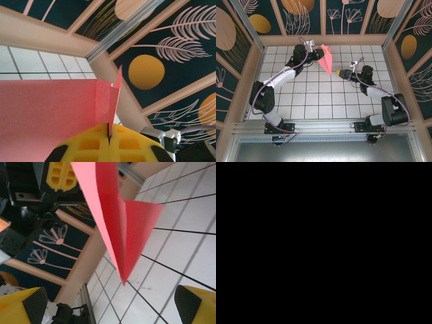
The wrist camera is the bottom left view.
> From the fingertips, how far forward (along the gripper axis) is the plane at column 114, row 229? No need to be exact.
about 1in
